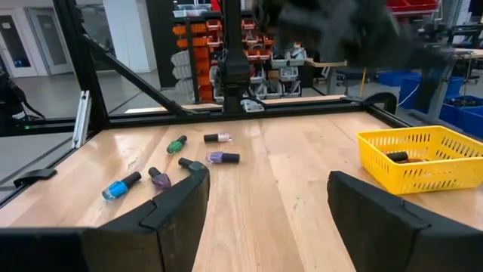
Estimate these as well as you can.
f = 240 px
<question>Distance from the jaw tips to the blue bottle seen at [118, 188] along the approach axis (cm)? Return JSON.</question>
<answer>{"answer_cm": 22.2}</answer>
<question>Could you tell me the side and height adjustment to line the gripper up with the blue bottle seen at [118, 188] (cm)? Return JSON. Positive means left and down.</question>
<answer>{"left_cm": 20.2, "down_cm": 14.8}</answer>
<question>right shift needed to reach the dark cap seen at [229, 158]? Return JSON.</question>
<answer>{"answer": false}</answer>
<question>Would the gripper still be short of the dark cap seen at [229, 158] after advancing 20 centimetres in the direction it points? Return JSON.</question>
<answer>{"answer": true}</answer>
